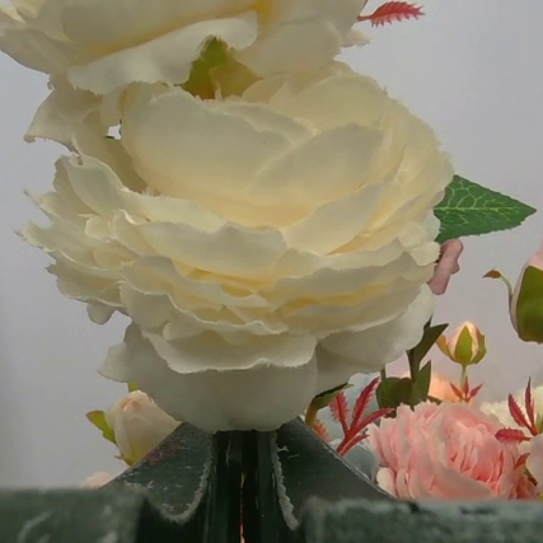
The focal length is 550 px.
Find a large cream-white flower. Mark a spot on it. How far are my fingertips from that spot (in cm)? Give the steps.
Where the fingertips would meet: pixel (250, 384), depth: about 14.9 cm
Large cream-white flower: pixel (262, 257), depth: about 7.8 cm
Forward = object depth - fingertip depth = 7.8 - 14.9 = -7.1 cm
Right of the fingertips: about 0.4 cm
Down from the fingertips: about -2.8 cm
Distance = sqrt(forward^2 + right^2 + down^2) = sqrt((-7.1)^2 + 0.4^2 + (-2.8)^2) = 7.6 cm
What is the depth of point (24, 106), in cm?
62.5
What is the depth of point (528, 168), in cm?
44.3
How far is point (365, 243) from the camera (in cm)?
8.4
